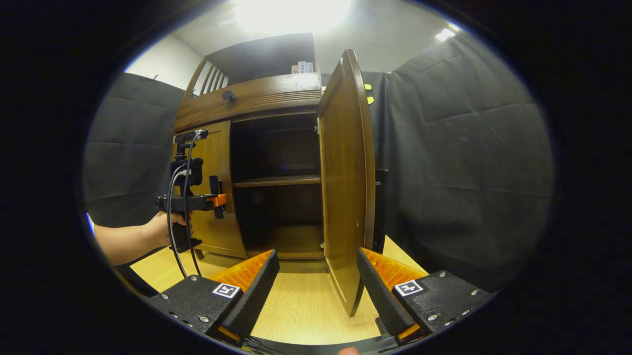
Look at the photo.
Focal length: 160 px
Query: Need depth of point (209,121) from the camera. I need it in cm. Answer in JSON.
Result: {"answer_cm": 39.3}
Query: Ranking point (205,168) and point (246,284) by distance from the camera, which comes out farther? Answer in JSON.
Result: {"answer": "point (205,168)"}
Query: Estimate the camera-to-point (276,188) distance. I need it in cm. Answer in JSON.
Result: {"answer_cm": 80.6}
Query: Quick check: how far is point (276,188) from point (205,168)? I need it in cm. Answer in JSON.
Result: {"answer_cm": 43.1}
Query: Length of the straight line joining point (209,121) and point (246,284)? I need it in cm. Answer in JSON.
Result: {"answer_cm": 53.0}
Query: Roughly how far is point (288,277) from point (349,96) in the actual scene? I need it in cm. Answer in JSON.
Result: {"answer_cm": 61.5}
